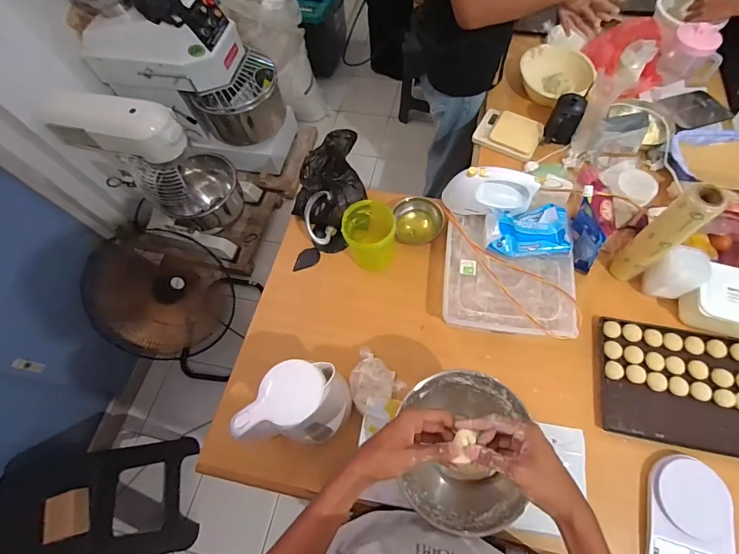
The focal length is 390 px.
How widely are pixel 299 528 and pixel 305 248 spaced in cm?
64.5

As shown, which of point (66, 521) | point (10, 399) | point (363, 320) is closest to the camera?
point (363, 320)

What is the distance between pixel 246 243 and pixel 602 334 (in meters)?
1.46

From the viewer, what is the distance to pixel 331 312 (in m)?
0.94

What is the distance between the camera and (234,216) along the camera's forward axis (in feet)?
5.47

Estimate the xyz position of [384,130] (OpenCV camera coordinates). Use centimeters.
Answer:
(9.3, -82.5, 211.2)

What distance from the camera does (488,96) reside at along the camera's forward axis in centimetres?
113.3

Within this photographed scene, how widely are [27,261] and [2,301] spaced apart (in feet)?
0.37

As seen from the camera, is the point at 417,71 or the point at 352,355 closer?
the point at 352,355

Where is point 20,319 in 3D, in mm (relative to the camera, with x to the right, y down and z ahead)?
(-950, 111, 1142)

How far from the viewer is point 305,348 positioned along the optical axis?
0.89 m

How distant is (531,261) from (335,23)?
6.016 feet

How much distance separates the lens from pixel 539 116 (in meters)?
1.11

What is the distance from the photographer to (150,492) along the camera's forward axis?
150.1 cm

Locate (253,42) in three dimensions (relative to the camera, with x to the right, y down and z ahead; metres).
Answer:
(-0.493, -1.017, 1.650)

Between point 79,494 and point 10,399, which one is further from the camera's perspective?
point 10,399

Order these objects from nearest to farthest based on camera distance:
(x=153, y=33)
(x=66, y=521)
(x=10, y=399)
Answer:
(x=66, y=521) → (x=10, y=399) → (x=153, y=33)

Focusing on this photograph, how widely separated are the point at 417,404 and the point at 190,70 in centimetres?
139.4

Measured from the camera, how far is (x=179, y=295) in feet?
5.05

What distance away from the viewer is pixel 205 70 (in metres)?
1.41

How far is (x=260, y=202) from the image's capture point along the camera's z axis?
5.994ft

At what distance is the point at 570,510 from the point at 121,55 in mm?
1796

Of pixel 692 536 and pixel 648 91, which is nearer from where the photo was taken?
pixel 692 536
